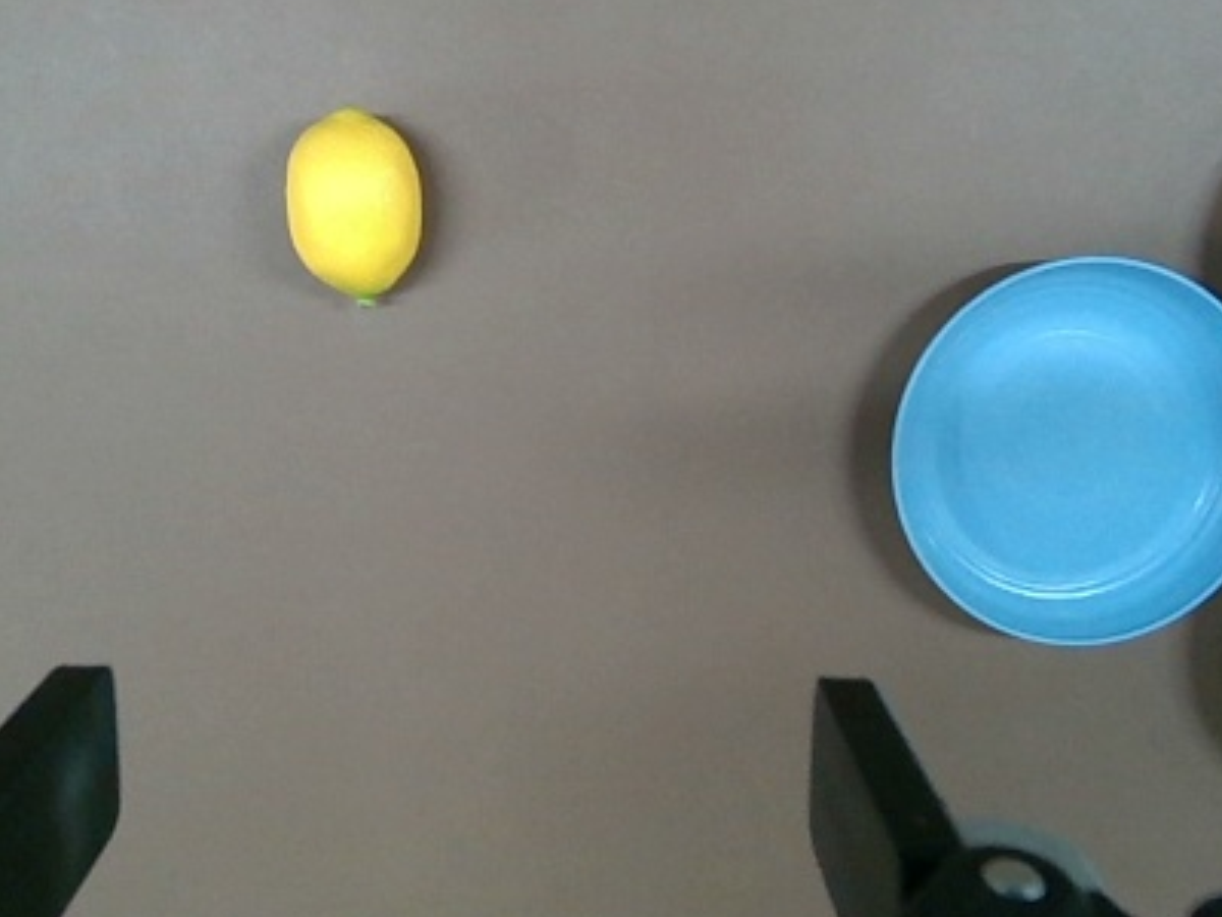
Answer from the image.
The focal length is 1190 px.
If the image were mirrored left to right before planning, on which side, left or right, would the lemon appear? right
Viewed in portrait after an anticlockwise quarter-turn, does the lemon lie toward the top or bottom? bottom
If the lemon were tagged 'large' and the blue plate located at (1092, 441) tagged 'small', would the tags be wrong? yes
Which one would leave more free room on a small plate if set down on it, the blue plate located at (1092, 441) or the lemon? the lemon
